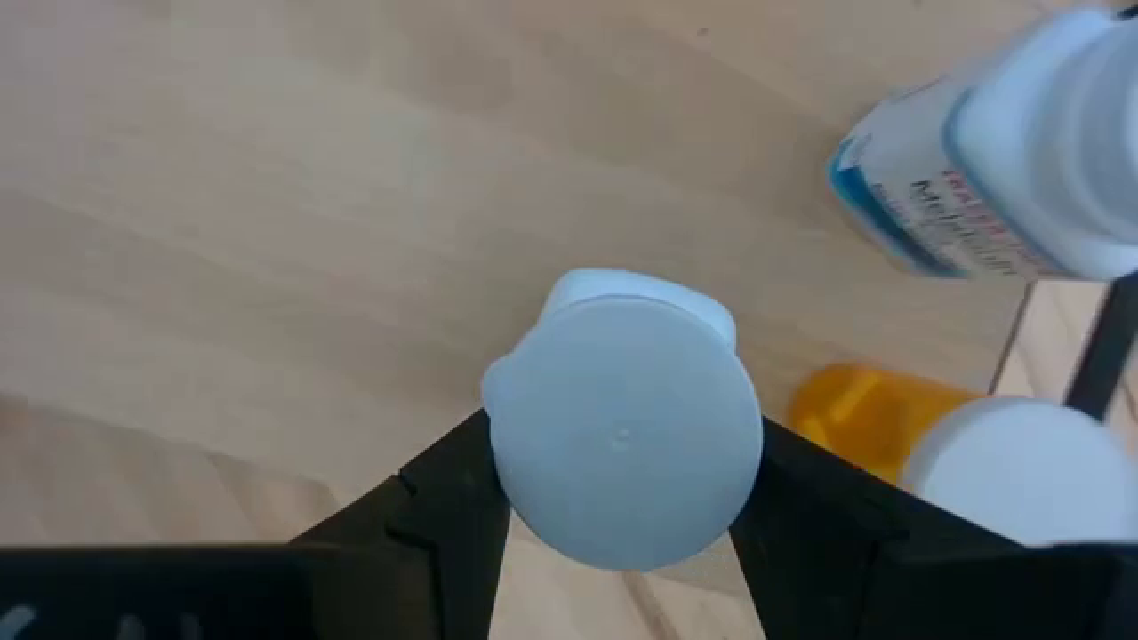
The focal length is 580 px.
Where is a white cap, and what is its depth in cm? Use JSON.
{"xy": [617, 397], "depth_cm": 8.5}
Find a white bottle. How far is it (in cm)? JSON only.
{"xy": [985, 166], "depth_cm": 11.2}
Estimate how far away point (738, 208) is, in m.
0.169
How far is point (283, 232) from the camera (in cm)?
16.4
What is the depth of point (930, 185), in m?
0.129
